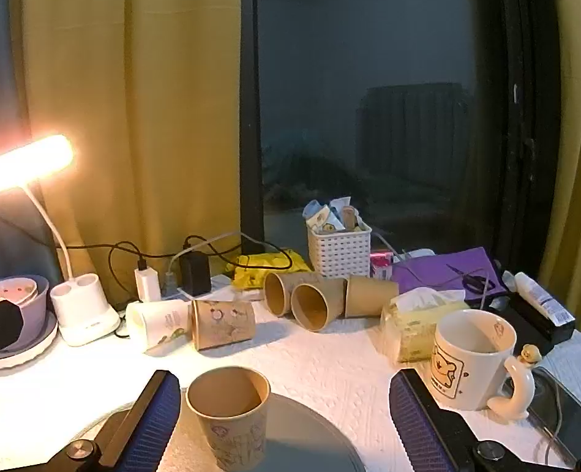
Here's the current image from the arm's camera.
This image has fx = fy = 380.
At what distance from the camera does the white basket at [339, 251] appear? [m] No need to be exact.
Roughly 0.63 m from the viewpoint.
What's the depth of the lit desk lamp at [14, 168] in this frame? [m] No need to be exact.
I'd say 0.36 m.
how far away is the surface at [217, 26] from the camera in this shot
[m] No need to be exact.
Looks like 0.50 m.
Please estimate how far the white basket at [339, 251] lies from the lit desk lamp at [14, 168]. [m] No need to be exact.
Just about 0.50 m.
